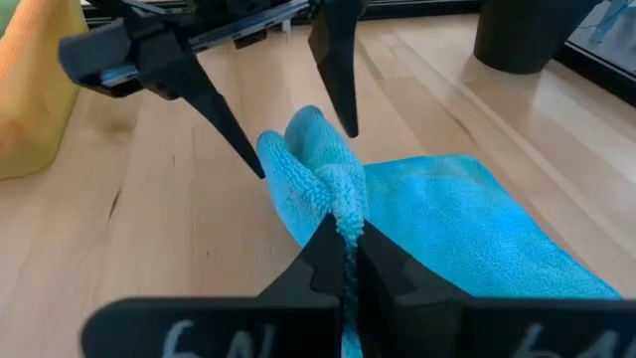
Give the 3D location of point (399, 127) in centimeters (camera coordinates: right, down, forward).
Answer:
(7.4, -4.6, 29.0)

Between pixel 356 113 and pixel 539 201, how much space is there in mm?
151

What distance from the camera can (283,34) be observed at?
42.9cm

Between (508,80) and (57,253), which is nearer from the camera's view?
(57,253)

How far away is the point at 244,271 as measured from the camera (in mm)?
189

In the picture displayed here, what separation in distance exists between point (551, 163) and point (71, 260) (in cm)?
34.9

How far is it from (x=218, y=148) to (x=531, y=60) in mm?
343

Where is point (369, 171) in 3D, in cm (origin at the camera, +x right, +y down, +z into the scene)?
(3.8, -0.6, 23.7)

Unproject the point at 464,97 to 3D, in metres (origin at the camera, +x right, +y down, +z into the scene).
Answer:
(0.150, -0.083, 0.328)

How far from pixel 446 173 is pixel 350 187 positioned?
14.5 cm

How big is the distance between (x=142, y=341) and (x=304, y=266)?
0.122 feet

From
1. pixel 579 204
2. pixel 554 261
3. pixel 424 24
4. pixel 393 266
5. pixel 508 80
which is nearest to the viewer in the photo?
pixel 393 266

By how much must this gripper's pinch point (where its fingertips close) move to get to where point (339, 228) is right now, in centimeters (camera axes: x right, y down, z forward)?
(-0.4, -0.4, -1.6)

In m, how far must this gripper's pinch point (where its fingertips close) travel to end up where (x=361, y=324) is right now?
0.032

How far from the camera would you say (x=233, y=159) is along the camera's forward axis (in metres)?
0.257

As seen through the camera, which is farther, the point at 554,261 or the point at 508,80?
the point at 508,80

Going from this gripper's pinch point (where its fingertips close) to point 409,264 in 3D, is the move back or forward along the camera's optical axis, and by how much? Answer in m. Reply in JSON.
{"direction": "back", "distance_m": 0.038}

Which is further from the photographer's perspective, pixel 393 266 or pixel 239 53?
pixel 239 53

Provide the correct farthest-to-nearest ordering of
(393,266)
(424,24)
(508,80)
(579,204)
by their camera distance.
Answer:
(424,24), (508,80), (579,204), (393,266)

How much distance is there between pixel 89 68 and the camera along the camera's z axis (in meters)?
0.147

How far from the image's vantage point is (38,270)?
18.6cm

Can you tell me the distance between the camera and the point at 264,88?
1.095 ft

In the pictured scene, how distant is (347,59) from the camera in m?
0.186

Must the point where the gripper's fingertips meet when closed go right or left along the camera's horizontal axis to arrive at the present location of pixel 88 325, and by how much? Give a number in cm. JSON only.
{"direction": "left", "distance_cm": 3.6}

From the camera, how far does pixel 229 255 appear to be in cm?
19.6

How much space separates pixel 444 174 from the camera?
0.232m

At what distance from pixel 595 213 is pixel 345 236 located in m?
0.231
